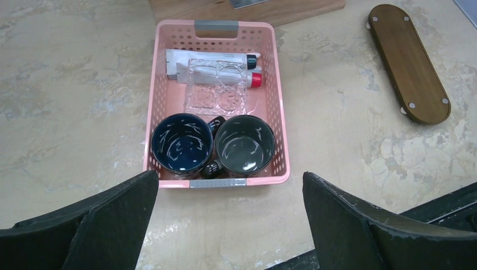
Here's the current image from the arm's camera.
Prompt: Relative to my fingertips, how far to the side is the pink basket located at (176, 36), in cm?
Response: Left by 11.5 cm

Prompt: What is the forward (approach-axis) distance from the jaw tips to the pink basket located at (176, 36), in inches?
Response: Around 14.2 in

